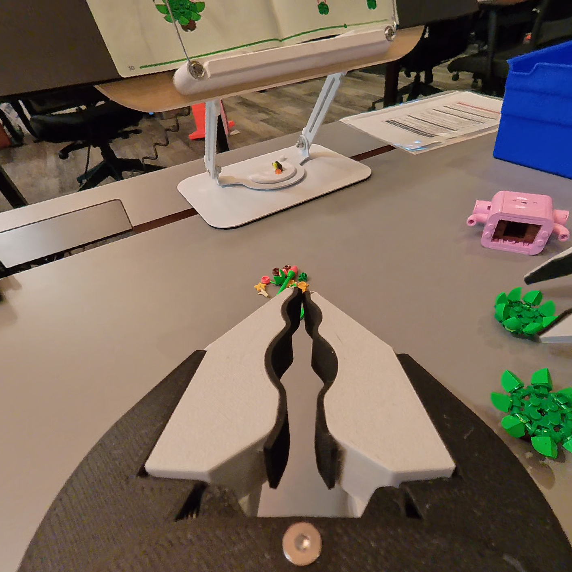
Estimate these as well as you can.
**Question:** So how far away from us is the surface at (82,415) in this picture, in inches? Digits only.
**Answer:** 8.3

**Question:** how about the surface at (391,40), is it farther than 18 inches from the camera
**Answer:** no

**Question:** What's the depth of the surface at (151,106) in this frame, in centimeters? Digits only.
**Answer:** 27.8

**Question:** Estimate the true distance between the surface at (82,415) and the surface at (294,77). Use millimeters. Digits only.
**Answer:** 320

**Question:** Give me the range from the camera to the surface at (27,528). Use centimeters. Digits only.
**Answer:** 16.2

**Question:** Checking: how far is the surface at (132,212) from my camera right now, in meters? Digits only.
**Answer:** 0.430

